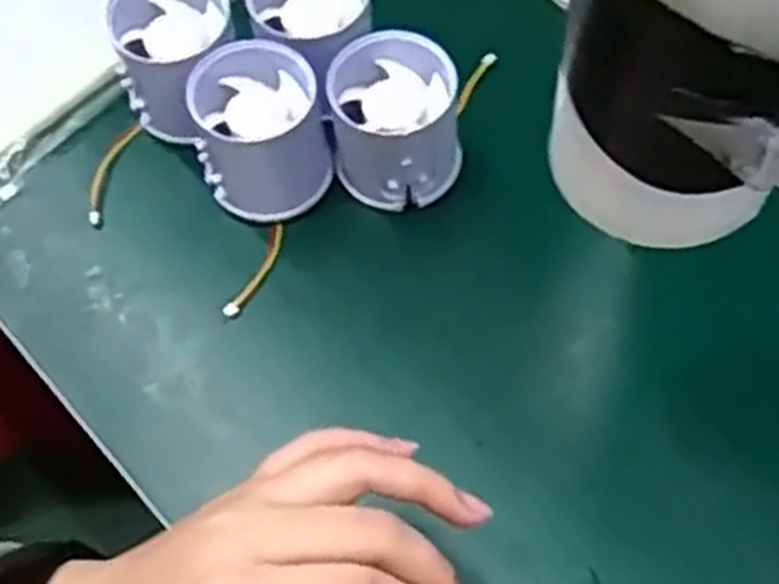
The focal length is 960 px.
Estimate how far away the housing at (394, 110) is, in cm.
41.1
